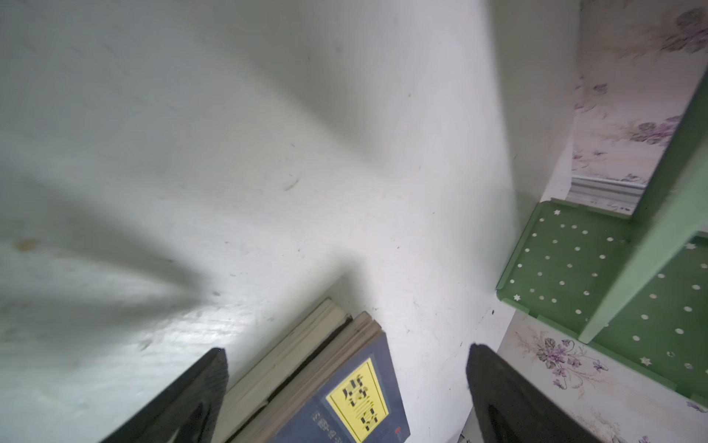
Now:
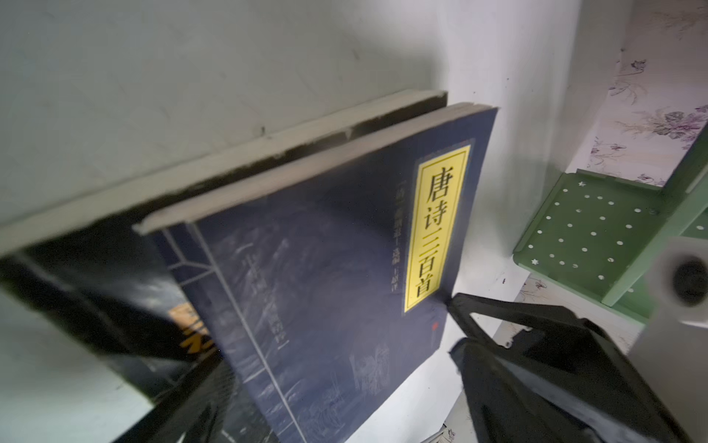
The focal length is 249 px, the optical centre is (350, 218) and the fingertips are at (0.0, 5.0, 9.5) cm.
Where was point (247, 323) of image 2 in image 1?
out of view
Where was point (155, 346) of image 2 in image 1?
out of view
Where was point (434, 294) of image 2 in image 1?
[386, 417]
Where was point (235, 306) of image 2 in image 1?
out of view
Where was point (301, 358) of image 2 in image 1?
out of view
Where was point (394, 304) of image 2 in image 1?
out of view
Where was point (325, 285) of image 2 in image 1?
out of view
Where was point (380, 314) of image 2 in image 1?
out of view
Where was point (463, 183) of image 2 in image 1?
[376, 371]
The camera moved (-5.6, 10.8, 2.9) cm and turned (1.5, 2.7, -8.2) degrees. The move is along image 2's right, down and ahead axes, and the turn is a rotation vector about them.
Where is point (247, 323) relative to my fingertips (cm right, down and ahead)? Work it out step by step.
In image 1: out of view, so can't triangulate
Estimated depth ≈ 8.1 cm
Right of the camera ≈ -3.3 cm
Down from the camera ≈ 3.2 cm
From the fingertips = (right, down, depth) − fingertips = (-3.3, 3.2, 8.1) − (0.0, 5.0, 9.5) = (-3.3, -1.8, -1.4) cm
Would closing now pinch that exact spot? no
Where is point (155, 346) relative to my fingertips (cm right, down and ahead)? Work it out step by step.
In image 1: out of view, so can't triangulate
Estimated depth ≈ 8.1 cm
Right of the camera ≈ -6.3 cm
Down from the camera ≈ 3.9 cm
From the fingertips = (right, down, depth) − fingertips = (-6.3, 3.9, 8.1) − (0.0, 5.0, 9.5) = (-6.3, -1.1, -1.4) cm
Would closing now pinch that exact spot? no
